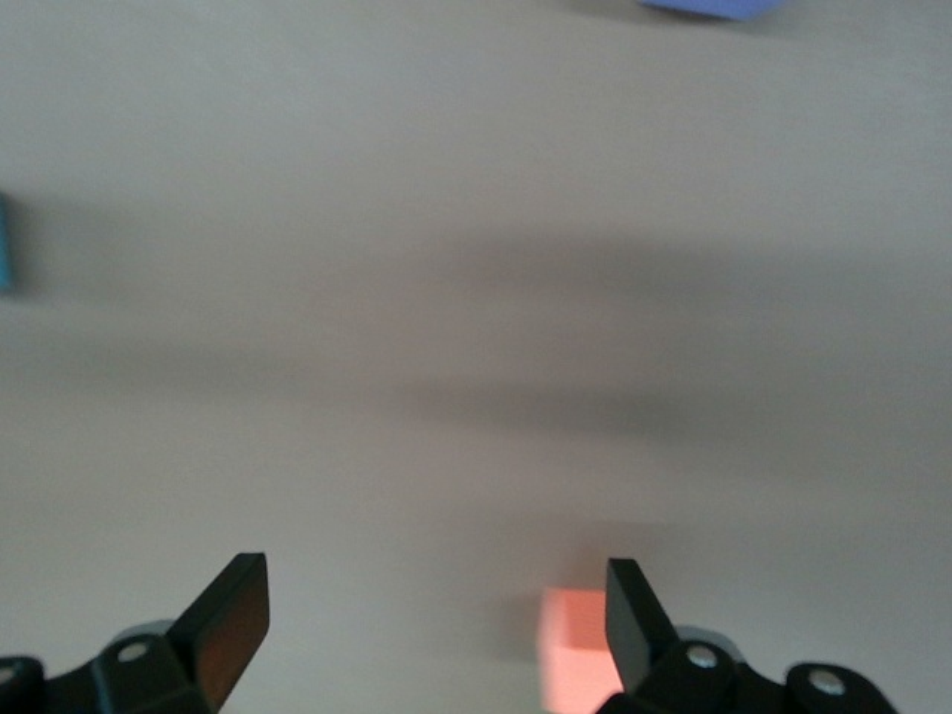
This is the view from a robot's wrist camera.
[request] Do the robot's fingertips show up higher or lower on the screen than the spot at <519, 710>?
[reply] higher
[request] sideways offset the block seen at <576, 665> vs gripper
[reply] right by 0.079 metres
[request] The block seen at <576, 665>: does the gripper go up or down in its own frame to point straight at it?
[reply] down
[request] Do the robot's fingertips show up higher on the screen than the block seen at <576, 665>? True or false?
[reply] true
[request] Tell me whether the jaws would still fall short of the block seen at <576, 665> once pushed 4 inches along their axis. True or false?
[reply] true
